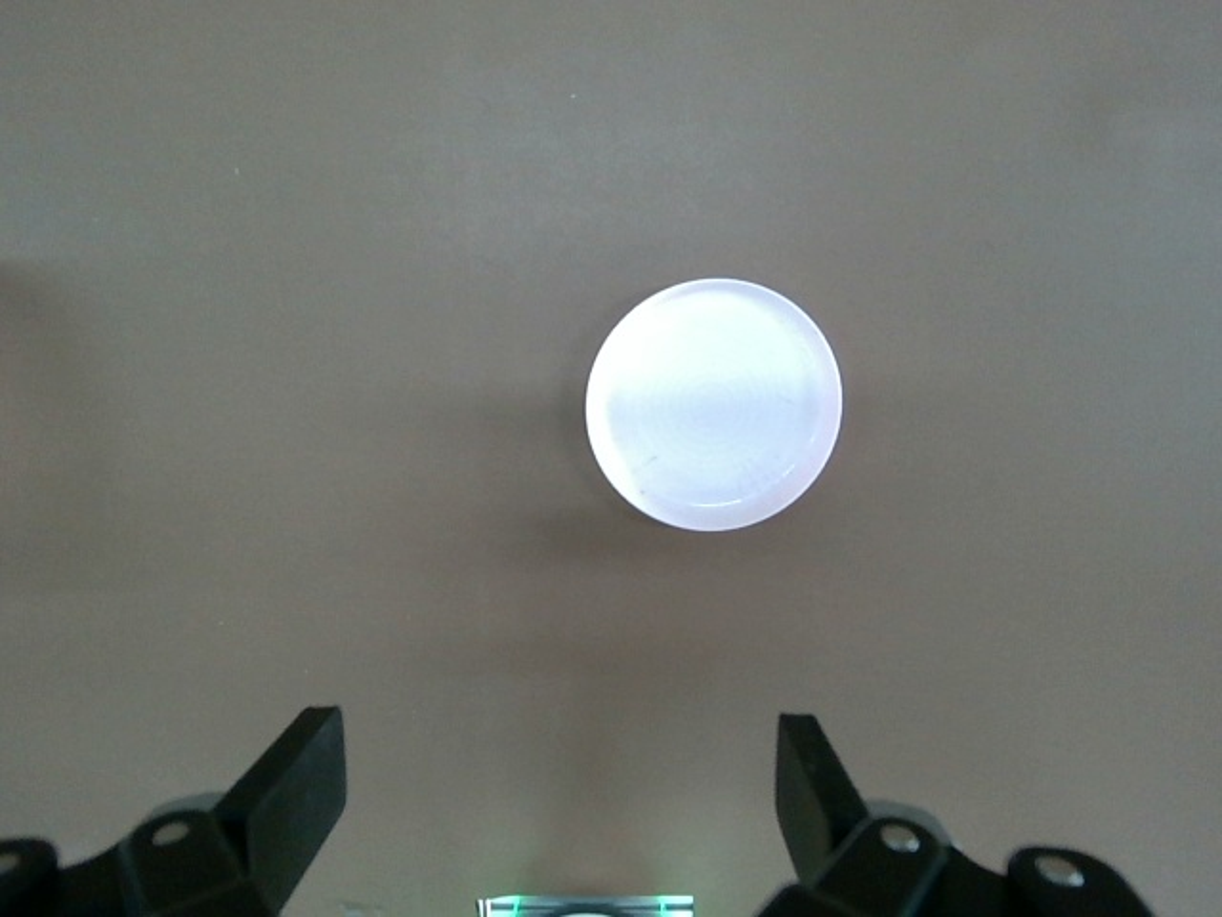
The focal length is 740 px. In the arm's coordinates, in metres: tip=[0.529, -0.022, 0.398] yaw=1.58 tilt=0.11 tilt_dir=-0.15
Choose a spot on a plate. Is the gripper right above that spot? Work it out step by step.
Plate: pixel (715, 381)
Where the gripper would land: (604, 424)
Offset right in the picture ≈ 0.080 m
Offset up in the picture ≈ 0.030 m
Picture right, in the arm's axes = (cos(yaw), sin(yaw)) = (cos(1.58), sin(1.58)) = (-0.009, 1.000)
Picture up, in the arm's axes = (-sin(yaw), cos(yaw)) = (-1.000, -0.009)
Move = offset right × picture right + offset up × picture up = 0.080 × (-0.009, 1.000) + 0.030 × (-1.000, -0.009) = (-0.031, 0.080) m
New position = tip + move = (0.529, -0.022) + (-0.031, 0.080) = (0.498, 0.058) m
Length of the move = √((-0.031)² + 0.080²) = 0.086 m
Lined up (within 0.02 m)? 0.086 ≥ 0.02, so no
